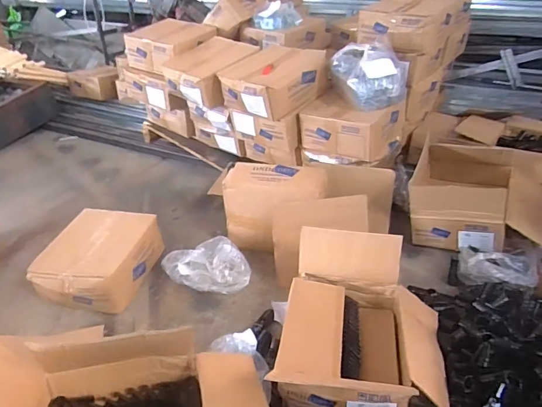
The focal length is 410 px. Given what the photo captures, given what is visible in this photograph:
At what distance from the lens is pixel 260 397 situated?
0.81m

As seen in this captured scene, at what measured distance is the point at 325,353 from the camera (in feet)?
2.97

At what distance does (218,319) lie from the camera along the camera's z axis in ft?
3.81

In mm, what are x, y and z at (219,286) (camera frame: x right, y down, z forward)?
(-151, 241, 1201)

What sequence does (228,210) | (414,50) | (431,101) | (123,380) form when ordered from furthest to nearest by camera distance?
1. (431,101)
2. (414,50)
3. (228,210)
4. (123,380)

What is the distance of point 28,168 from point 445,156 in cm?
194.2

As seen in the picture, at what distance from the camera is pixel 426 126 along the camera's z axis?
1.85 m

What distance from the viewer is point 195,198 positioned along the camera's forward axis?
66.27 inches

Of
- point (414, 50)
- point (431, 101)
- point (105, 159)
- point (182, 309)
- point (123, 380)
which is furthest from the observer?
point (105, 159)

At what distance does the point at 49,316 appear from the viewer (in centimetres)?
118.3

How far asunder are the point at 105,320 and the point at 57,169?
113.6 centimetres

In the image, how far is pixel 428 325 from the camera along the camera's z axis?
1001mm

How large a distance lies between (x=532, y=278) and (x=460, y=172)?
529 mm

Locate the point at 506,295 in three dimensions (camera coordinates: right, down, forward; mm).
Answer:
(606, 235, 1060)

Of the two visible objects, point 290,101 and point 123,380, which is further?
point 290,101

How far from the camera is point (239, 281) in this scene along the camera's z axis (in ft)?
3.94

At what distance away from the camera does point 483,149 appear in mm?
1524

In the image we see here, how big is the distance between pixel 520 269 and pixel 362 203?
18.85 inches

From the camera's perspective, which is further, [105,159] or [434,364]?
[105,159]

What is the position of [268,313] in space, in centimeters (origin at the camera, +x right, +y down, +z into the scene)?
(-0.6, 30.6, 114.8)

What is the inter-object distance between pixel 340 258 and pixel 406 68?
903mm

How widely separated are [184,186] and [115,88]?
114.0 cm

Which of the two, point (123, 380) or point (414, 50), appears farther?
point (414, 50)
